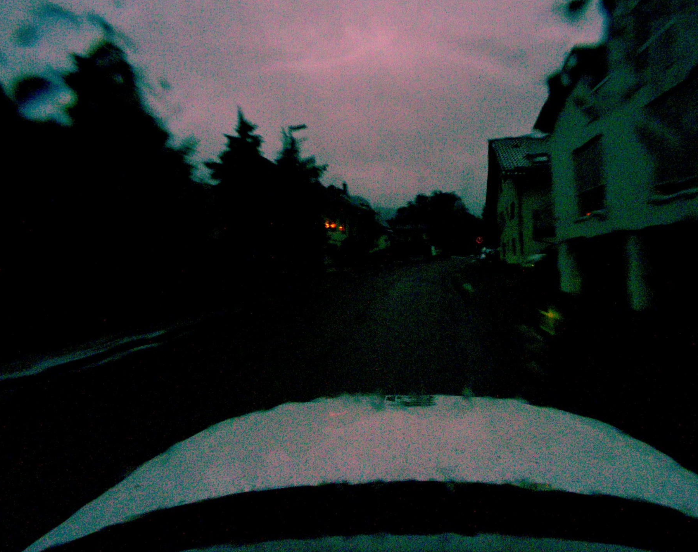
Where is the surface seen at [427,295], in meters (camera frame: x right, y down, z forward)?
(3.04, 0.72, 13.71)

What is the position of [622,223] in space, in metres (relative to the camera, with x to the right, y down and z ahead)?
(7.23, -1.34, 8.88)

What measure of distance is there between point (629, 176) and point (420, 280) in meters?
13.1

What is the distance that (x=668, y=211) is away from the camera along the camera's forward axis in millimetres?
7302

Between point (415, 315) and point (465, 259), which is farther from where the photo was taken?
point (465, 259)

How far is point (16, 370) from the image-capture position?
5.63 meters

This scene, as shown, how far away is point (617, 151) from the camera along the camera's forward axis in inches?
353

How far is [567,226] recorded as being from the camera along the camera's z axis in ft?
39.3

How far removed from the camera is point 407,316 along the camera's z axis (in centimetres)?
927

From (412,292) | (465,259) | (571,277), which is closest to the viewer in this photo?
(571,277)

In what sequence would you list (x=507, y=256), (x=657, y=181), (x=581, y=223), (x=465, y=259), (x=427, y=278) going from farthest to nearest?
(x=465, y=259), (x=507, y=256), (x=427, y=278), (x=581, y=223), (x=657, y=181)

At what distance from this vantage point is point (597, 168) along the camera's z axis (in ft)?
33.1

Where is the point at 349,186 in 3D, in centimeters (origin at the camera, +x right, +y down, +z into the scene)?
(52, -1051, 4461)

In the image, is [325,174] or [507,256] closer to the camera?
[325,174]

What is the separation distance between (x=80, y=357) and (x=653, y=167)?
11729 millimetres

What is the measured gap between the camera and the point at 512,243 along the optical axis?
2569 centimetres

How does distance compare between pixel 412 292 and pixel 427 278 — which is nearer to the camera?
pixel 412 292

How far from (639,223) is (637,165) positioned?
1.43 m

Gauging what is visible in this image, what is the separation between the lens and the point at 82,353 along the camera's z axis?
6.52 metres

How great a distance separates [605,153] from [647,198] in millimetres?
2200

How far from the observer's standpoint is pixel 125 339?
24.2ft

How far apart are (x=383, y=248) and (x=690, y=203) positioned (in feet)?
139

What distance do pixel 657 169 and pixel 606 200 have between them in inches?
76.9
